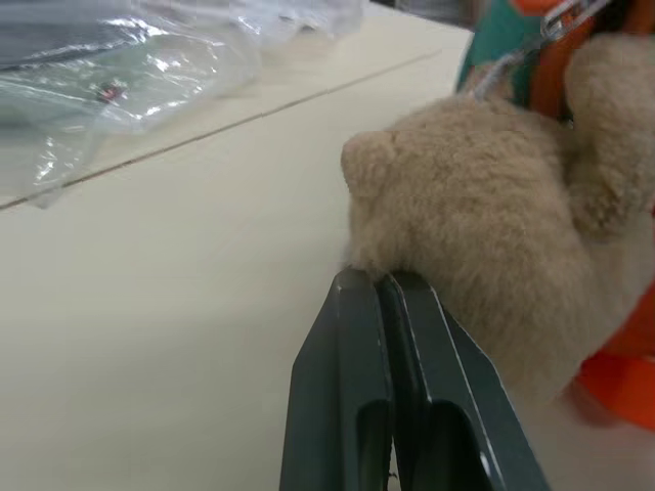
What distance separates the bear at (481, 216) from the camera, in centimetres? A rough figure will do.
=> That's 8 cm.
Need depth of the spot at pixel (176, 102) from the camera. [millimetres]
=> About 305 mm.
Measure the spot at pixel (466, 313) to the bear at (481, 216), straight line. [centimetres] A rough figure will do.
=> The distance is about 2 cm.
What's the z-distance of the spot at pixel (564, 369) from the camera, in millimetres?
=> Its depth is about 91 mm.
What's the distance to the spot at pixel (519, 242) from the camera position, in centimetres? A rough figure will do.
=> It's 8 cm away.
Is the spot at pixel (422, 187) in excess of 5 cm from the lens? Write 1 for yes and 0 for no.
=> 1
